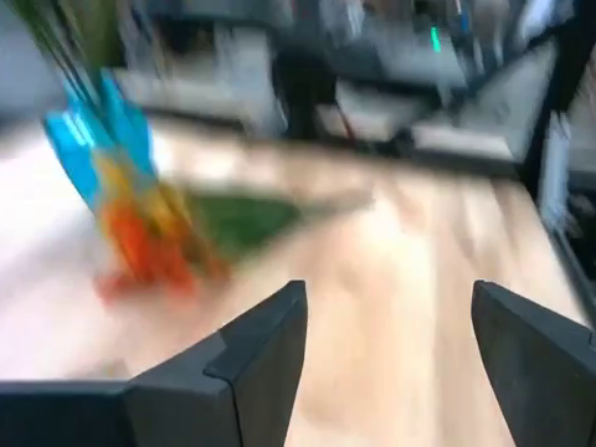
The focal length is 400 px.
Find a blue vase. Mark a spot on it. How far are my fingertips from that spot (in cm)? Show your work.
Where the fingertips would meet: at (392, 297), depth: about 11.0 cm
Blue vase: at (80, 137), depth: about 37.3 cm
Ahead = object depth - fingertip depth = 37.3 - 11.0 = 26.3 cm
Right of the fingertips: about -26.8 cm
Down from the fingertips: about -10.3 cm
Straight-line distance = sqrt(ahead^2 + right^2 + down^2) = sqrt(26.3^2 + (-26.8)^2 + (-10.3)^2) = 38.9 cm
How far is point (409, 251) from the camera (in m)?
0.43
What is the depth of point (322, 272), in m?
0.38
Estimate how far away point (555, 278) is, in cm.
41.4
